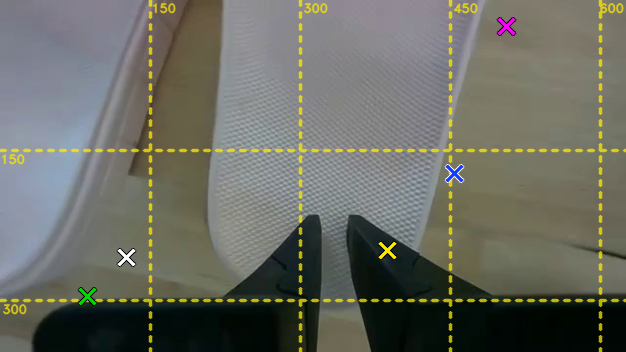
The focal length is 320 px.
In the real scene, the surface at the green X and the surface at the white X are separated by 47 mm, point to point.
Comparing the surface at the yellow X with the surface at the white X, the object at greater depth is the surface at the white X.
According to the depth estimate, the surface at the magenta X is 268 mm from the camera.
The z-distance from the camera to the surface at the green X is 269 mm.
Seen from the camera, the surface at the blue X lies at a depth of 263 mm.
